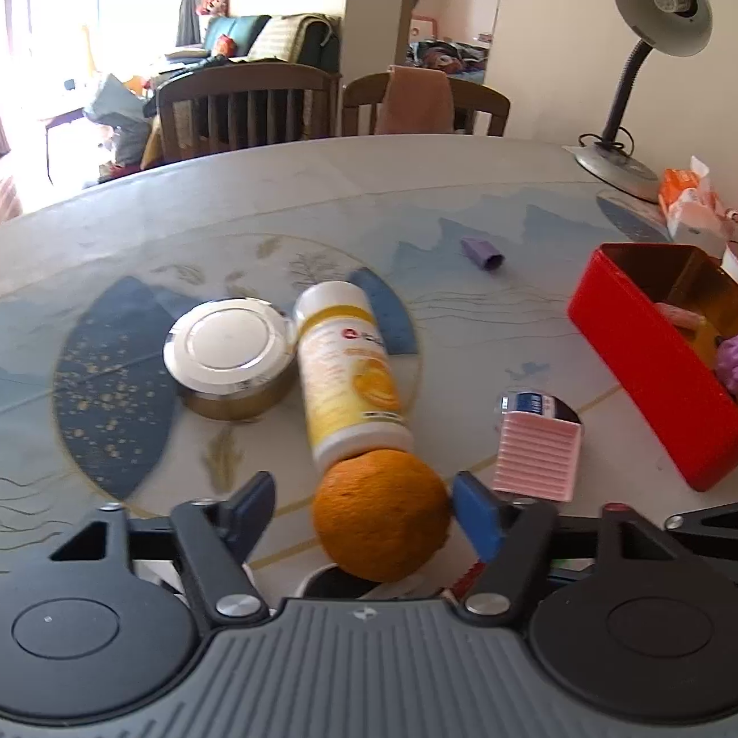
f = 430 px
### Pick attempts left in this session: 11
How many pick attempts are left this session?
There are 11 pick attempts left in this session.

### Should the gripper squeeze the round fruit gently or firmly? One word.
Gently

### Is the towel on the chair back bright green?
No, the towel hanging on the chair back is pink.

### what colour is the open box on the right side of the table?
The open box is red.

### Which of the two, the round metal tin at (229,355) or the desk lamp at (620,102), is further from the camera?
the desk lamp

